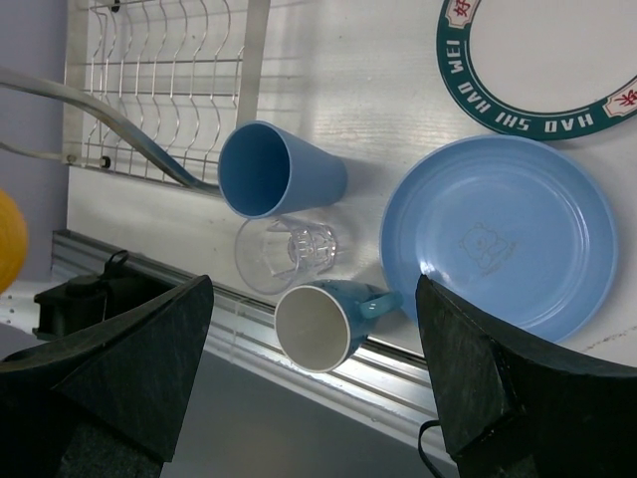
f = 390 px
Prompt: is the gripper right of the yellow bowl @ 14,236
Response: Yes.

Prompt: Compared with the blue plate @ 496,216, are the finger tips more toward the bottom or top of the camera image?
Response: Bottom.

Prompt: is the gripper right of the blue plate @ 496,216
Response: No.

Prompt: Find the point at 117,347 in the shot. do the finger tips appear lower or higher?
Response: Higher.

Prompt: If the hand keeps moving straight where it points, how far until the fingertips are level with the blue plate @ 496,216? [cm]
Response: 16.8 cm.

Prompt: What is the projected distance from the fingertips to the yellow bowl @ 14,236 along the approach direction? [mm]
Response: 112 mm.

